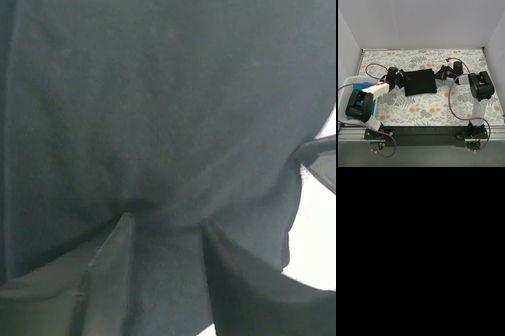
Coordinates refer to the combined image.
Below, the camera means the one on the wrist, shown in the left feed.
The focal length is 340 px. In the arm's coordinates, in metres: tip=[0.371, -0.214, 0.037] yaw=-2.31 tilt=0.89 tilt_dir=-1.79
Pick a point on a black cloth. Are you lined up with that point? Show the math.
Black cloth: at (156, 146)
Spot straight below the gripper: (135, 209)
Gap right in the picture ≈ 0.013 m
Gap up in the picture ≈ 0.029 m
Picture right, in the arm's axes = (cos(yaw), sin(yaw)) = (cos(-2.31), sin(-2.31)) = (-0.674, -0.739)
Picture up, in the arm's axes = (-sin(yaw), cos(yaw)) = (0.739, -0.674)
Move = gap right · picture right + gap up · picture up = 0.013 · (-0.674, -0.739) + 0.029 · (0.739, -0.674) = (0.013, -0.029) m
Target = tip + move = (0.371, -0.214) + (0.013, -0.029) = (0.384, -0.243) m
Length of the move = √(0.013² + (-0.029)²) = 0.032 m
Lined up (within 0.02 m)? 0.032 ≥ 0.02, so no
